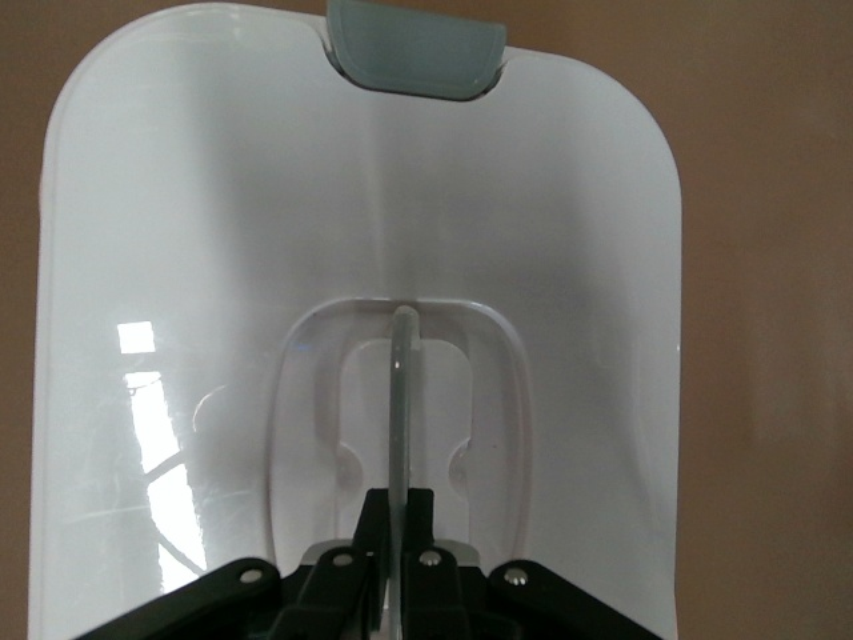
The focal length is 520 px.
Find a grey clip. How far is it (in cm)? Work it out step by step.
Position in the image: (395, 50)
Opposite edges: (331, 39), (497, 67)
Apparent span = √((497 - 331)² + (67 - 39)²) = 168 px
True span ≈ 6.0 cm
Depth = focal length × true span / apparent span = 520 × 6.0 / 168 = 18.6 cm
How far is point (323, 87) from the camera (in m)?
0.181
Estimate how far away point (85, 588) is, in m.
0.162
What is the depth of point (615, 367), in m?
0.206
